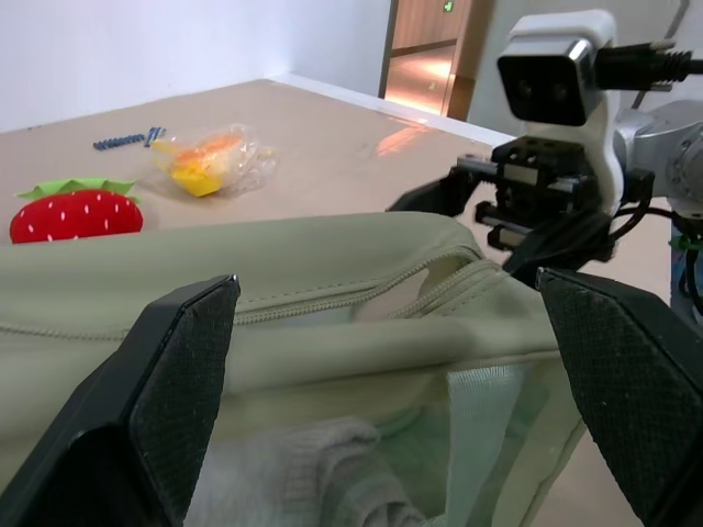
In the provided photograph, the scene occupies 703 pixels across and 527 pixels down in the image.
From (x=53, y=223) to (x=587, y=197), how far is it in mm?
358

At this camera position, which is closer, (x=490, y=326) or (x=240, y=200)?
(x=490, y=326)

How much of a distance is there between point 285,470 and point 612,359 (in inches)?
5.53

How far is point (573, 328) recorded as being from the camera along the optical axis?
0.088 m

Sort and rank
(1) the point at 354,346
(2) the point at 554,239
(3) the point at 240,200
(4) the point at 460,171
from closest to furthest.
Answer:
(1) the point at 354,346 < (2) the point at 554,239 < (4) the point at 460,171 < (3) the point at 240,200

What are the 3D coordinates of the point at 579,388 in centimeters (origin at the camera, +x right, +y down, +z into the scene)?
(4.5, 2.5, 8.6)

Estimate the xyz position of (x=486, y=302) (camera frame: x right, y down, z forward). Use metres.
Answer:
(0.043, 0.012, 0.139)

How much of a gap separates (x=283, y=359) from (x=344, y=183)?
43.7cm

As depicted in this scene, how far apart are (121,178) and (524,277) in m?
0.461

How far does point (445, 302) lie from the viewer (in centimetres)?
14.5

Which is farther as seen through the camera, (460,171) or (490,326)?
(460,171)

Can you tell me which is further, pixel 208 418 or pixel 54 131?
pixel 54 131

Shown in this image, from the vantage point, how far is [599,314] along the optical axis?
79 mm

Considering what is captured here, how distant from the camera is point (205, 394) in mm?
80

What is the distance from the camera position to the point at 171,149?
450mm

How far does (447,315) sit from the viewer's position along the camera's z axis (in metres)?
0.139

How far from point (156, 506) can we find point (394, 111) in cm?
82.5

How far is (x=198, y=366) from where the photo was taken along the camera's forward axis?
7.8cm

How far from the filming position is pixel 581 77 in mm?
183

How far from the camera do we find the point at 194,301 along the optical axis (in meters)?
0.082

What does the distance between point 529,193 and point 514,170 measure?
0.014m

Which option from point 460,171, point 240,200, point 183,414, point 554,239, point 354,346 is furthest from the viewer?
point 240,200

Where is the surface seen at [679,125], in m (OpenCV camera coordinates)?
(0.185, -0.079, 0.245)
